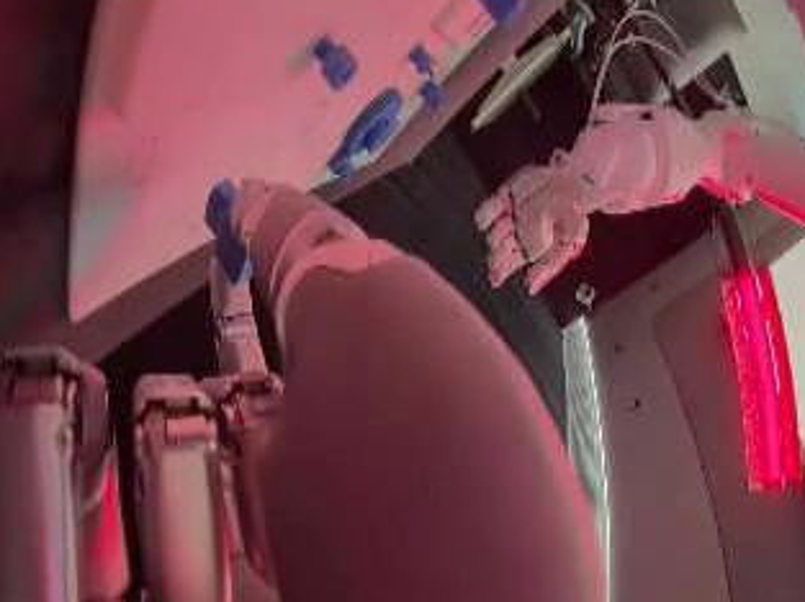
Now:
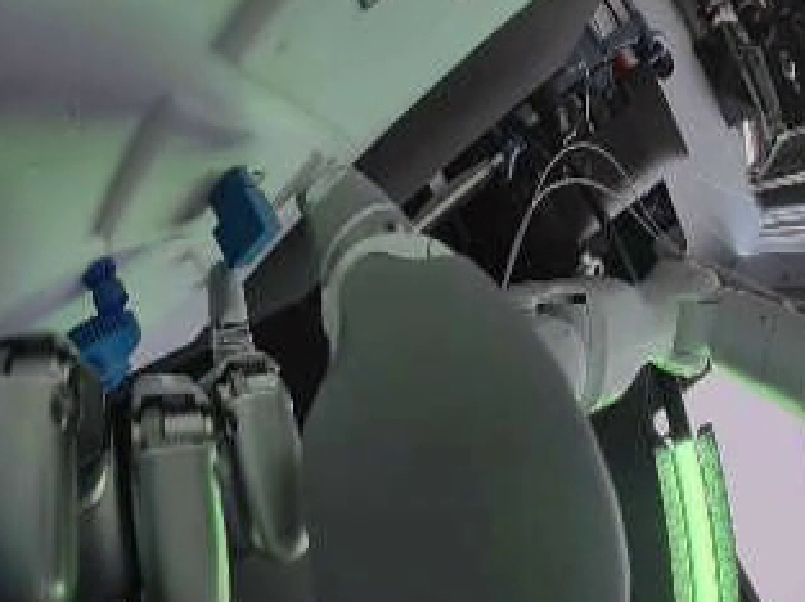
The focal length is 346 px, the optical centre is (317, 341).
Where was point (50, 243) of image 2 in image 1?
[420, 26]
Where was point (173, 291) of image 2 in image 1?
[405, 95]
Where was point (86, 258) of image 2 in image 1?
[415, 44]
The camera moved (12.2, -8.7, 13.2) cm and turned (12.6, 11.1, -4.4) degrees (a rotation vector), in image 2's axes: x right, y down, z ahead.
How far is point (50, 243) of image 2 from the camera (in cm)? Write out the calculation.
Same point in image 1: (420, 26)
Lens distortion: too large to triangulate
Depth by eye ≈ 8.9 cm
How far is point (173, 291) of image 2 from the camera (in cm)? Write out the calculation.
Same point in image 1: (405, 95)
Lens distortion: too large to triangulate
Depth by eye ≈ 20.2 cm
